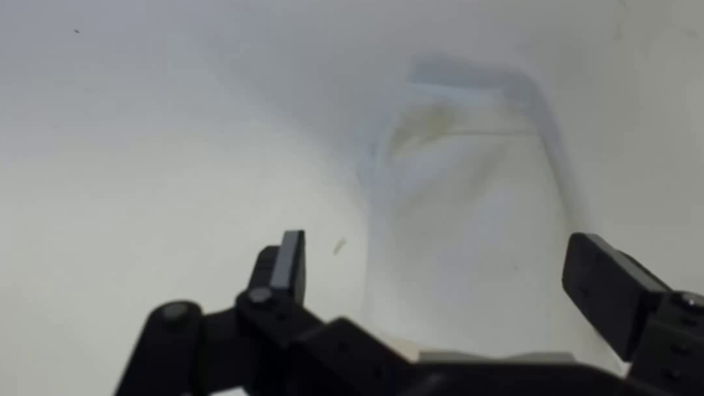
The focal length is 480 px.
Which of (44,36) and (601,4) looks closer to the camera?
(601,4)

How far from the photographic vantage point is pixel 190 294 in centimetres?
33.5

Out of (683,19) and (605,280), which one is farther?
(683,19)

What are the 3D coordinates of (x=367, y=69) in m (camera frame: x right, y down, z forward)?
(0.010, -0.079, 0.292)

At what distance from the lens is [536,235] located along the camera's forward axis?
0.998ft

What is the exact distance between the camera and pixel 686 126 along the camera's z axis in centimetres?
28.3

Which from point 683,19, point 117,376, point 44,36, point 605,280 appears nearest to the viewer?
point 605,280

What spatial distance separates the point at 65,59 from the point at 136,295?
168mm

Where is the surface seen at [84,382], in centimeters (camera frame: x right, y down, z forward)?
(-20.3, 14.0, 35.9)

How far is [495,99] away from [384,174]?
3.20 inches

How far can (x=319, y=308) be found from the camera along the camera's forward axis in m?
0.33

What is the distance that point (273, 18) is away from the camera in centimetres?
29.1

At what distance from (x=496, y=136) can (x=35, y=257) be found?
1.090 ft

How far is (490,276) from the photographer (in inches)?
12.30

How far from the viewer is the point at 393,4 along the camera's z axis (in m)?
0.28

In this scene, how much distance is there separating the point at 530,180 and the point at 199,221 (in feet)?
0.71

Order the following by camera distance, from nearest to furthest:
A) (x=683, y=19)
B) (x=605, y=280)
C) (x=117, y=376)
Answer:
(x=605, y=280), (x=683, y=19), (x=117, y=376)

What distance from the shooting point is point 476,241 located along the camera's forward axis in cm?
30.9

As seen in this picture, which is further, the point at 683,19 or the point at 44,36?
the point at 44,36

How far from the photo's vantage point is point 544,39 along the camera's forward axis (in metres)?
0.28

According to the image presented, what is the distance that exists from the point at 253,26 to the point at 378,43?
0.08m

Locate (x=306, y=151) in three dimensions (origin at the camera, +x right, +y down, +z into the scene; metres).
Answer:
(-0.029, -0.030, 0.306)

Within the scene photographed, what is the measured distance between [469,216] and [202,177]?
177 mm
